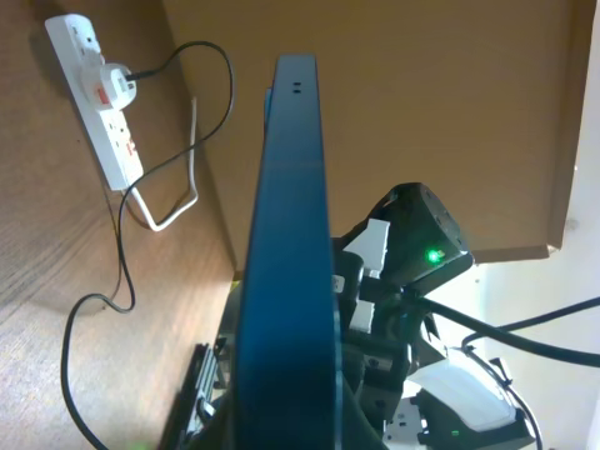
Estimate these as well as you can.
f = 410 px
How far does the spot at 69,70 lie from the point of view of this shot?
Roughly 45.6 centimetres
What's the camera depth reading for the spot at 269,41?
Roughly 79.3 centimetres
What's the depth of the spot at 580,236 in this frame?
Roughly 254.7 centimetres
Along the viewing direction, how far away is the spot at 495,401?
Roughly 40.3 centimetres
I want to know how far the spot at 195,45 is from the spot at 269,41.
Roughly 15.2 centimetres
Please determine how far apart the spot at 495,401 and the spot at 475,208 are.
Roughly 59.0 centimetres
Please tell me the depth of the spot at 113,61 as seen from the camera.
Roughly 57.3 centimetres
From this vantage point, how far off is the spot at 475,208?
Roughly 91.4 centimetres
